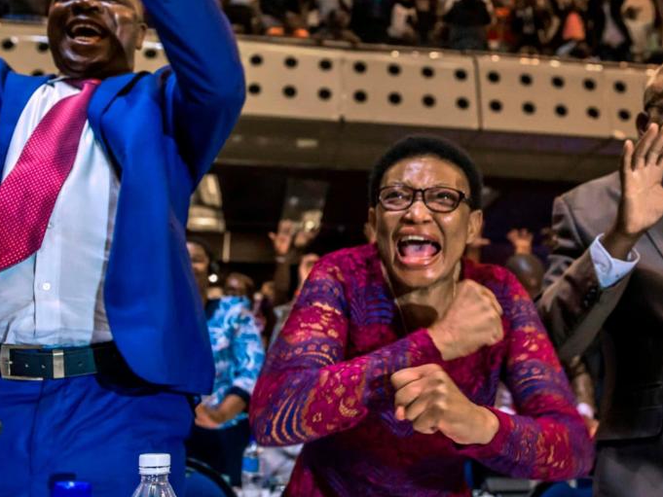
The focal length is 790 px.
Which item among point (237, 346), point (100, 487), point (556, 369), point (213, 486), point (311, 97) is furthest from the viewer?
point (311, 97)

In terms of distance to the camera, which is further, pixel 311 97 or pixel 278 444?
pixel 311 97

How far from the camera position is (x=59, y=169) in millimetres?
1469

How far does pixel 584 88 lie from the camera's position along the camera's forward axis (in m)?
7.61

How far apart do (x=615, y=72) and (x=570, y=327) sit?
664cm

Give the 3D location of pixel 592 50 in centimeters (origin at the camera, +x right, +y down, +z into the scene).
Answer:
(286, -218, 851)

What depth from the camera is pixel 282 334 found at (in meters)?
1.54

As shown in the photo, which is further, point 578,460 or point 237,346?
point 237,346

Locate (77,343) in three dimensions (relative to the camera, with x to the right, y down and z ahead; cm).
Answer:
(-44, 17, 139)

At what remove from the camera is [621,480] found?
1759 millimetres

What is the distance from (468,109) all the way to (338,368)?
6283mm

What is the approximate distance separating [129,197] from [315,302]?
1.37ft

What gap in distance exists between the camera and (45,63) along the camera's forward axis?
23.0 feet

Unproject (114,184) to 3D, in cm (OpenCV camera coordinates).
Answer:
(-42, -12, 152)

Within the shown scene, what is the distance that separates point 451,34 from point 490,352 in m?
7.07

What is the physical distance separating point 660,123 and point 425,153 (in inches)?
27.7

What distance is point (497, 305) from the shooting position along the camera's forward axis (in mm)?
1446

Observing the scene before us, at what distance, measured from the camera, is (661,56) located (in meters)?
8.45

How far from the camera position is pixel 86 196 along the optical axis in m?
1.49

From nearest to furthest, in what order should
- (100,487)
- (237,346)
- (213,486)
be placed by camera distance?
(100,487) → (213,486) → (237,346)

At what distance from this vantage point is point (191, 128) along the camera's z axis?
1537 millimetres

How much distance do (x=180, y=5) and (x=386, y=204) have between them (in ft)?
1.88
